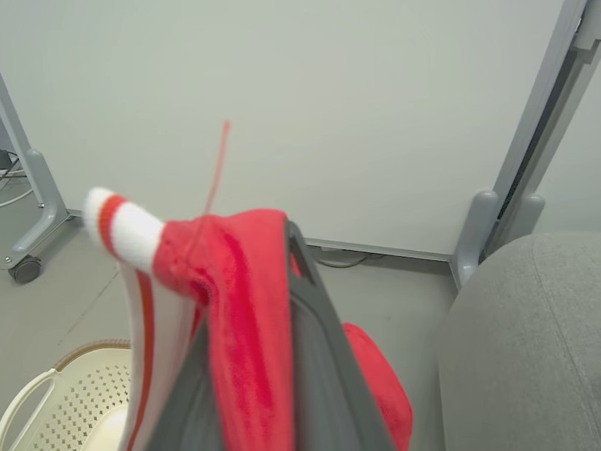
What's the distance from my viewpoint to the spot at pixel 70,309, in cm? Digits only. 70.1
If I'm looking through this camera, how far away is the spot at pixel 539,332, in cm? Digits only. 33.0
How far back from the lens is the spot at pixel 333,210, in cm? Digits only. 73.4
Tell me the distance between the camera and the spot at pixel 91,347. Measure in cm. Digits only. 47.2
